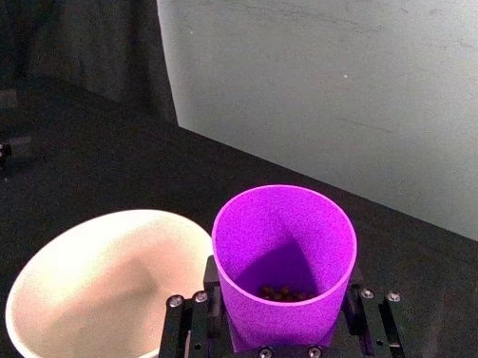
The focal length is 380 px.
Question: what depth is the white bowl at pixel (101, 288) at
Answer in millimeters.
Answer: 300 millimetres

